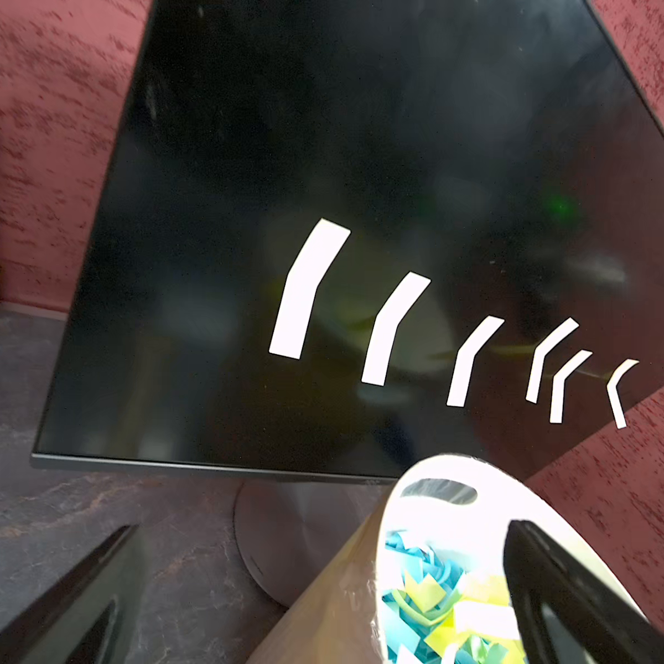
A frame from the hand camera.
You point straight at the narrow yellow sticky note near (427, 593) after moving 8.2 cm right and 22.9 cm down.
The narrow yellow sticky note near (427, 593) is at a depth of 30.3 cm.
